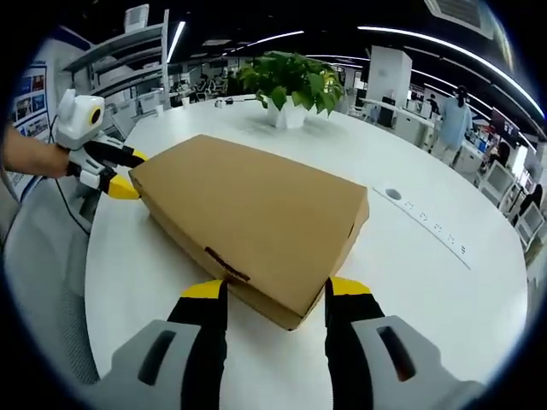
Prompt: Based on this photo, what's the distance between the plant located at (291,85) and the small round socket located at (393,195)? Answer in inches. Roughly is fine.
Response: 17 inches

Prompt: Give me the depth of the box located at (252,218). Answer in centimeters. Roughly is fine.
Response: 14 centimeters

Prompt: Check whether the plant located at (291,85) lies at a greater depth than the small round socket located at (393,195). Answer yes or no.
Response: yes

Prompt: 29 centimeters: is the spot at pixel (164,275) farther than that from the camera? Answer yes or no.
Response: no

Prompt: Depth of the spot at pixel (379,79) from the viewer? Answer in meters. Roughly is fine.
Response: 3.59 meters

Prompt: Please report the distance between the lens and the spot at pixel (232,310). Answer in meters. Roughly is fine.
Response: 0.16 meters

